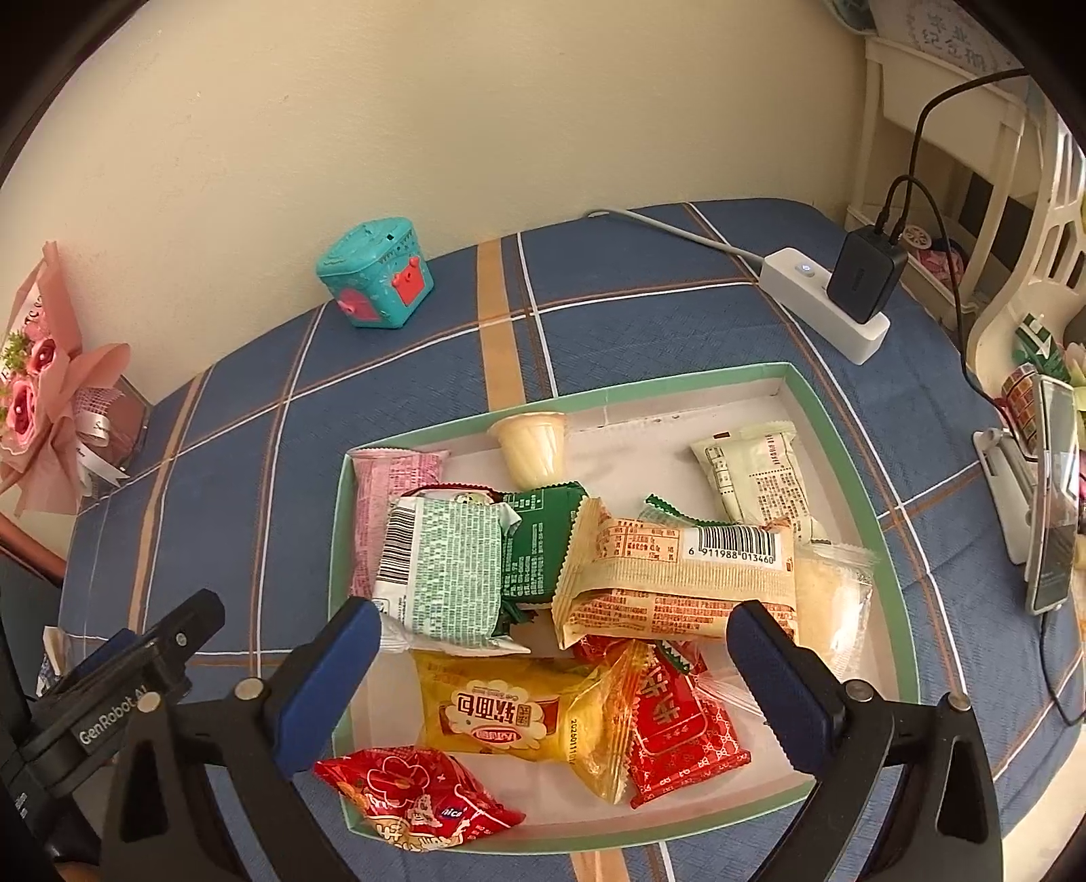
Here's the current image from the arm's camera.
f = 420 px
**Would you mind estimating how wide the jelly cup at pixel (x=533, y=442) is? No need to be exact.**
3 centimetres

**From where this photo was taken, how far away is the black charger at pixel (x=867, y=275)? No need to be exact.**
20 centimetres

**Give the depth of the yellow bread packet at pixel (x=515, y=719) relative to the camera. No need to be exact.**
14 centimetres

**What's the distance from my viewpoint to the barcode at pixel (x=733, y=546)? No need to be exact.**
14 centimetres

